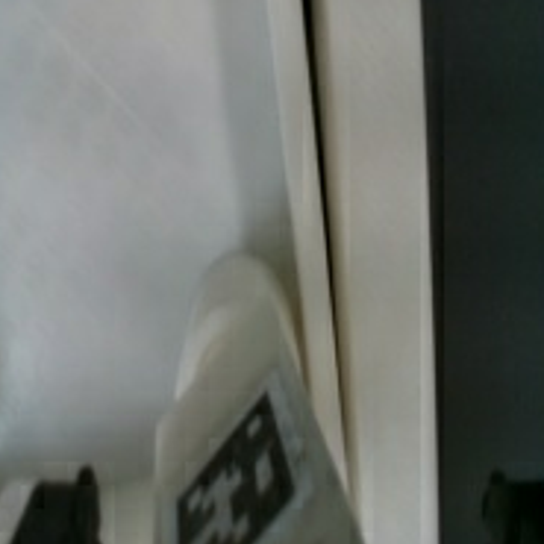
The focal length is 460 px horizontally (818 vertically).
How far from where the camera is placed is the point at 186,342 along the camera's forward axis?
139mm

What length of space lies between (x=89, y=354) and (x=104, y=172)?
33 mm

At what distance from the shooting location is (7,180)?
13.5 centimetres

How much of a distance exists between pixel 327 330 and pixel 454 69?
2.30 inches

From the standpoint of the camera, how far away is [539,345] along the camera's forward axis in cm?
15.2

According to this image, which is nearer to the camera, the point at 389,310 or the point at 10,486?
the point at 389,310

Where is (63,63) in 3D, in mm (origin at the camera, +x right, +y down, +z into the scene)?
(-59, -33, 131)

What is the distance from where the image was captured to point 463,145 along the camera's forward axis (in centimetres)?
14.0

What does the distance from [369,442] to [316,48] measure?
0.195ft

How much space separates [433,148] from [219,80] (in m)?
0.065

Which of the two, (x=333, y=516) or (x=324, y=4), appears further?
(x=324, y=4)

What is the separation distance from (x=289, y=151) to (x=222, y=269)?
0.116ft

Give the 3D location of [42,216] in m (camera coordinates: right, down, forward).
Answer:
(-0.068, -0.009, 0.137)

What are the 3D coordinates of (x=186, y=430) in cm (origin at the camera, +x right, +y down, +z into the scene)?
(-1.8, 1.9, 9.8)

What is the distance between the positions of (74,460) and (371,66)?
115 mm

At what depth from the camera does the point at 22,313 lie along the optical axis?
142 mm

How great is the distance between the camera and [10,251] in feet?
0.455

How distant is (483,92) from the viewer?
0.138 m

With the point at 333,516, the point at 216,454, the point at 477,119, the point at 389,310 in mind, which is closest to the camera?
the point at 333,516

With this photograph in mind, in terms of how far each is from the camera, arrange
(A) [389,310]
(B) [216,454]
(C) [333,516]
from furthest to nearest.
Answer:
(A) [389,310]
(B) [216,454]
(C) [333,516]

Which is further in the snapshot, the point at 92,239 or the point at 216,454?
the point at 92,239

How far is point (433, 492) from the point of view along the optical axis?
128 millimetres

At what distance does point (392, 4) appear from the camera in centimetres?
10.6
